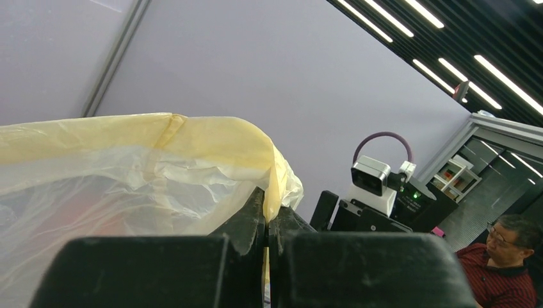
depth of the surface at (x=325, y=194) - 14.3 in.
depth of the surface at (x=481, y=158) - 175.0 in.
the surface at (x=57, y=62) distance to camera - 25.5 in.
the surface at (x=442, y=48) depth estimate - 122.6 in.
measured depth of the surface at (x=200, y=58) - 32.5 in.
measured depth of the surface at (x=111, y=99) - 34.3 in.
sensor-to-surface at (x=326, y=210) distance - 14.2 in.
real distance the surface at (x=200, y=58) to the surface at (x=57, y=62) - 13.8 in.
